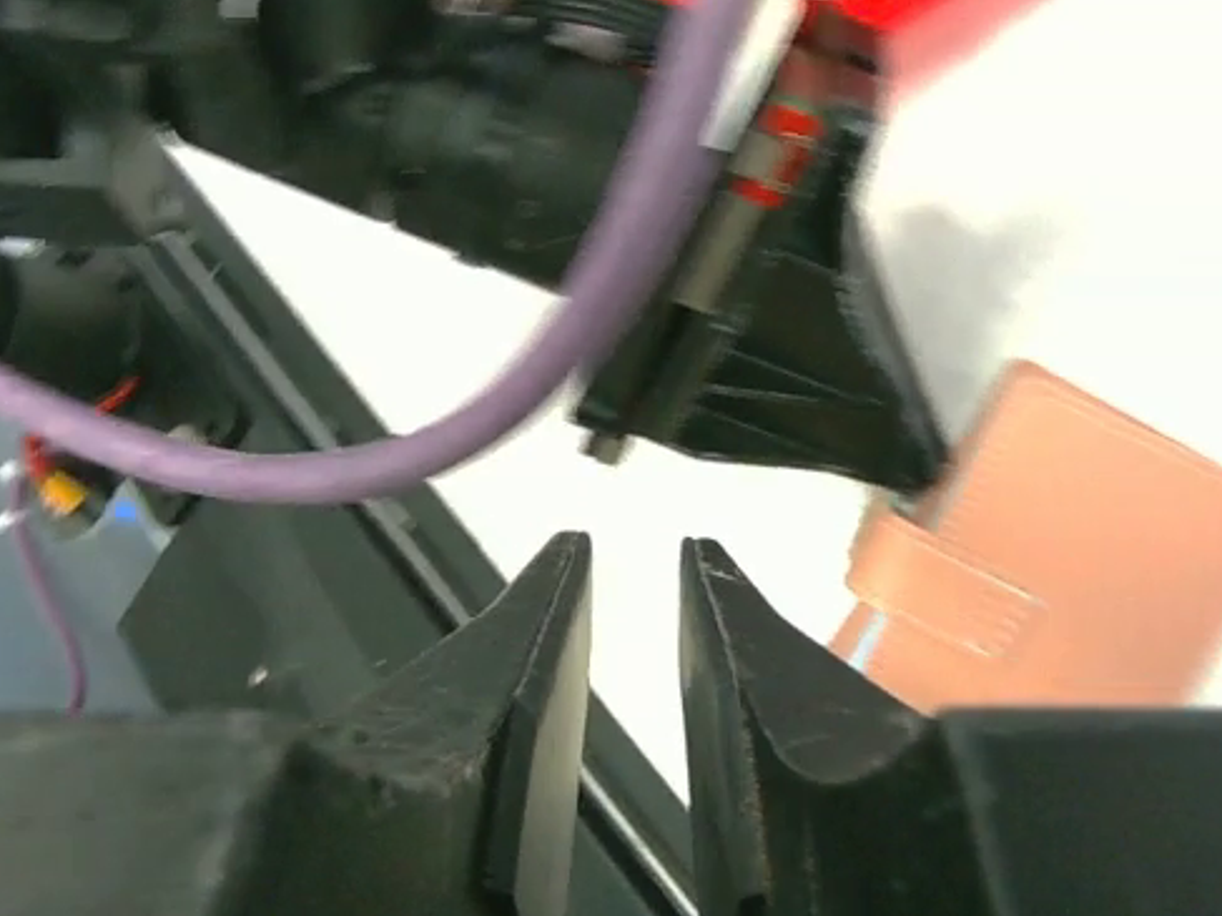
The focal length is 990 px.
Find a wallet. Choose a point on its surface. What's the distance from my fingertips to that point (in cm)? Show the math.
Where the fingertips would meet: pixel (632, 557), depth: about 14.9 cm
Wallet: pixel (1082, 563), depth: about 23.7 cm
Forward = object depth - fingertip depth = 23.7 - 14.9 = 8.8 cm
Right of the fingertips: about 10.7 cm
Down from the fingertips: about 1.3 cm
Straight-line distance = sqrt(forward^2 + right^2 + down^2) = sqrt(8.8^2 + 10.7^2 + 1.3^2) = 13.9 cm
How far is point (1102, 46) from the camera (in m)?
0.271
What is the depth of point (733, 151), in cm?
17.9
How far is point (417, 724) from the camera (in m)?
0.077
